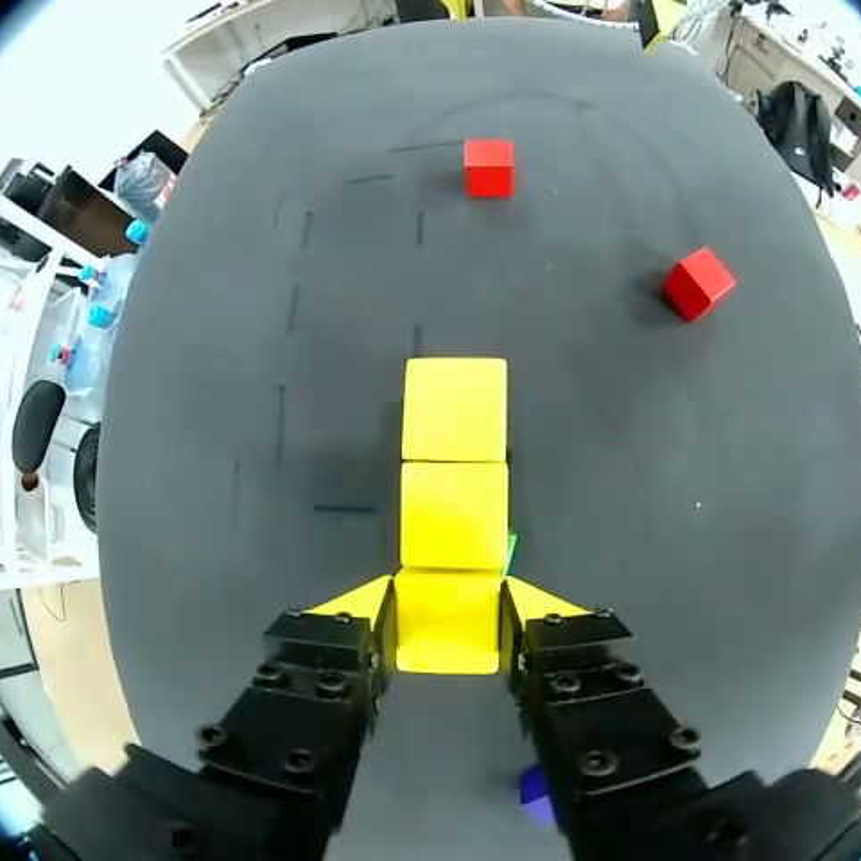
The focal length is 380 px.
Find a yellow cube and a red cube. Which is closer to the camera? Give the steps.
Yellow cube: at (454, 395), depth ~ 11.0 cm
Red cube: at (490, 162), depth ~ 18.8 cm
Comparison: 11.0 < 18.8
Answer: yellow cube
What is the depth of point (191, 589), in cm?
20.5
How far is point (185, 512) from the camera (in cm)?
21.2
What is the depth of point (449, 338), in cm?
20.6
